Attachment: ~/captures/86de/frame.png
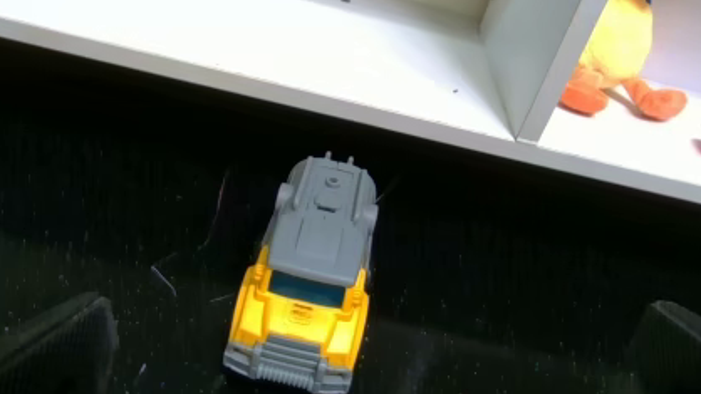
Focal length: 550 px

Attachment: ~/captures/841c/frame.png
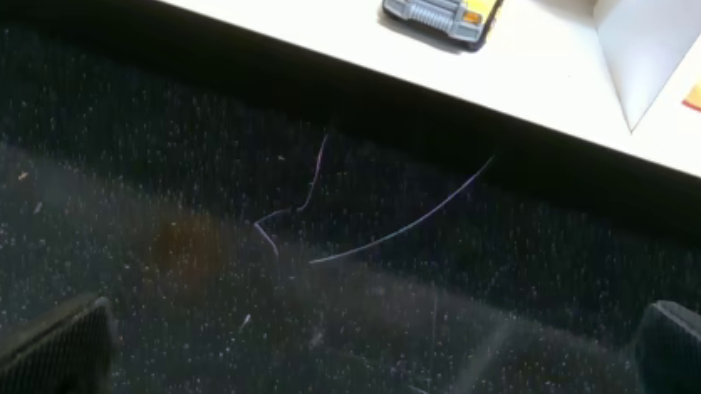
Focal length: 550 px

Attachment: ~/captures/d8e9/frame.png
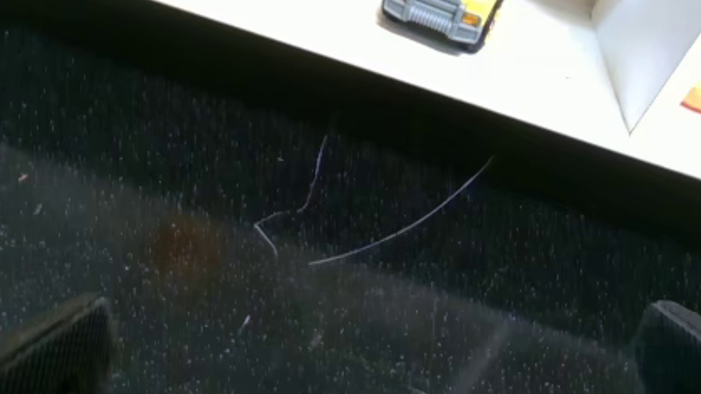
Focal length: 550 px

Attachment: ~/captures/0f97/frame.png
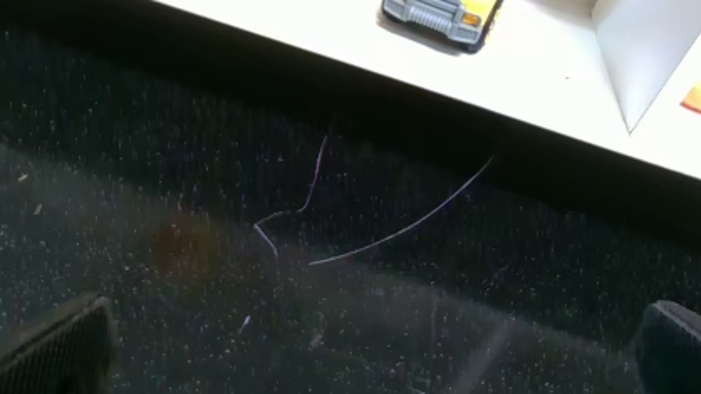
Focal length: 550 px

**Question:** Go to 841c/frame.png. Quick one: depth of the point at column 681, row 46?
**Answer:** 0.267 m.

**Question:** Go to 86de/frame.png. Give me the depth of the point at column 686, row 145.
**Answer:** 0.335 m.

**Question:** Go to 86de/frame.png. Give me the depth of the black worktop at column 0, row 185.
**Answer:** 0.310 m.

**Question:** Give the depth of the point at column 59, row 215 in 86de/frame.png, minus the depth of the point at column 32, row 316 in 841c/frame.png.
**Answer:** 0.070 m.

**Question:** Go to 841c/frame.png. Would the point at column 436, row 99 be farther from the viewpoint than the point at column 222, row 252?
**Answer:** Yes.

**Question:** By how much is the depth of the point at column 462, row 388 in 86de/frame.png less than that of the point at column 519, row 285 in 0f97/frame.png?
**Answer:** 0.041 m.

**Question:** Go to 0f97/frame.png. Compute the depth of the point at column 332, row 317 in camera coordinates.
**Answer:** 0.272 m.

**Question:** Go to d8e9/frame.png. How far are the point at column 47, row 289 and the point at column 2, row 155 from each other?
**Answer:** 0.101 m.

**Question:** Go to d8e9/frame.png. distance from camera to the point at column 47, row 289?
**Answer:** 0.245 m.

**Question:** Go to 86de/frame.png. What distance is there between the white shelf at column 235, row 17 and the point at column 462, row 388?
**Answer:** 0.256 m.

